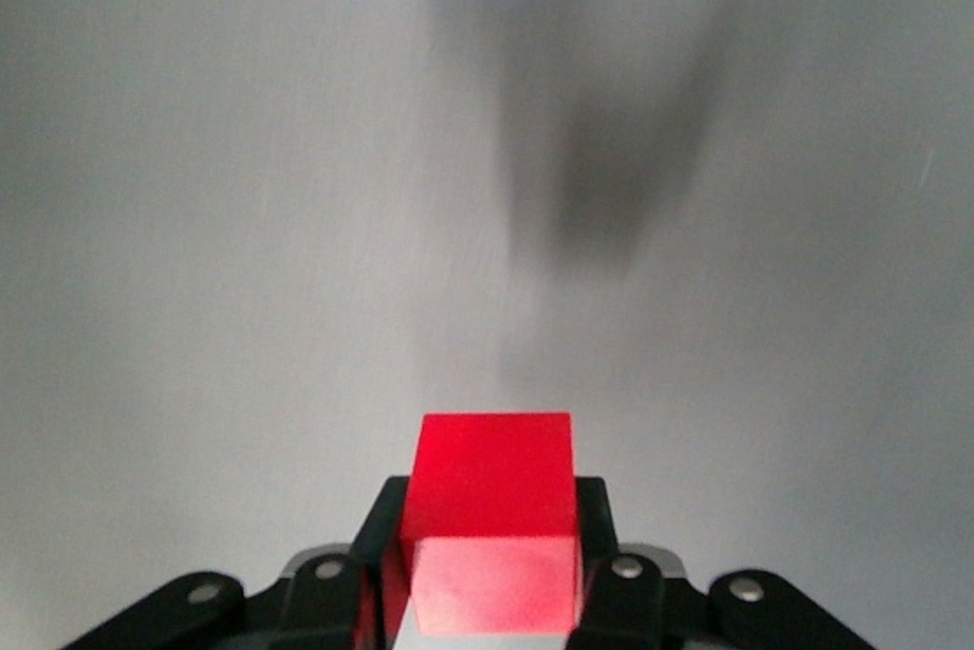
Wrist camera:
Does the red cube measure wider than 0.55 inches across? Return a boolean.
True
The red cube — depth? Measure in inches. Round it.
5 inches
